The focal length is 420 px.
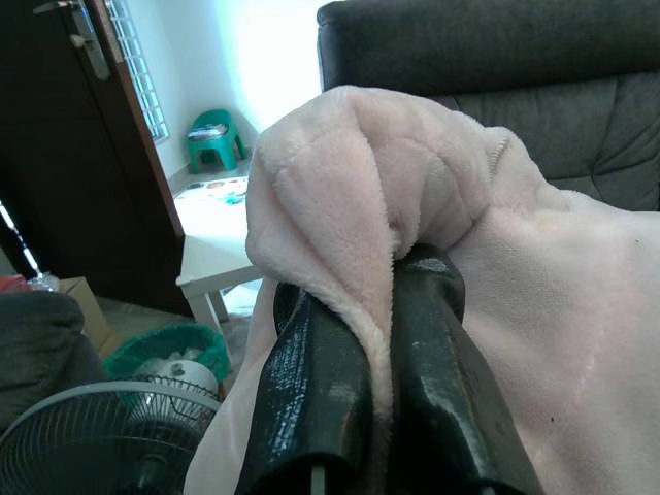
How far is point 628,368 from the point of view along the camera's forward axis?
0.09 metres

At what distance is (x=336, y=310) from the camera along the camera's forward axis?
2.51 inches

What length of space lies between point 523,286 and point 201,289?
1.07 meters

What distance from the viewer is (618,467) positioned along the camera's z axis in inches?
3.03

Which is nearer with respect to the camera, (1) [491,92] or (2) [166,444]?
(2) [166,444]

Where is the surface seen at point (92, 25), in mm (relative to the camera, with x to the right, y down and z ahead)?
(-607, -551, 1056)

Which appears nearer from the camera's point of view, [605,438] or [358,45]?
[605,438]

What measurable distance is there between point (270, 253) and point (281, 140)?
0.02 m

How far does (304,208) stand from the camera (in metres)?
0.07

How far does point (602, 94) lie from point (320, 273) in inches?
39.33

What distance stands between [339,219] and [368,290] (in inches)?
0.48

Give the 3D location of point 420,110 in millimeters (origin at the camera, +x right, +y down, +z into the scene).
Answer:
(18, -28, 88)

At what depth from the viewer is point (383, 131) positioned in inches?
3.12

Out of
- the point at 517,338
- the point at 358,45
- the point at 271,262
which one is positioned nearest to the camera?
the point at 271,262

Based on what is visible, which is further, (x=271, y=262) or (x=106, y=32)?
(x=106, y=32)

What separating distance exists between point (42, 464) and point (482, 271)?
0.57 meters

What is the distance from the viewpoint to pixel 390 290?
6.8 centimetres

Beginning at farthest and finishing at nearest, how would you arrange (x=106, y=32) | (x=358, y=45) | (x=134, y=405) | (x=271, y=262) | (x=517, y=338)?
1. (x=106, y=32)
2. (x=358, y=45)
3. (x=134, y=405)
4. (x=517, y=338)
5. (x=271, y=262)

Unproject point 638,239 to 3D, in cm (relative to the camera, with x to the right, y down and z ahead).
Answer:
(7.6, -0.1, 10.3)

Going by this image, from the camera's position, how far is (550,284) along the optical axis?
0.10 metres

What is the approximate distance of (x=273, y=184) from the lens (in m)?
0.07

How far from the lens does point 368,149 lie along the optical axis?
2.95 inches

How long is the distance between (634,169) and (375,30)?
60.1 cm
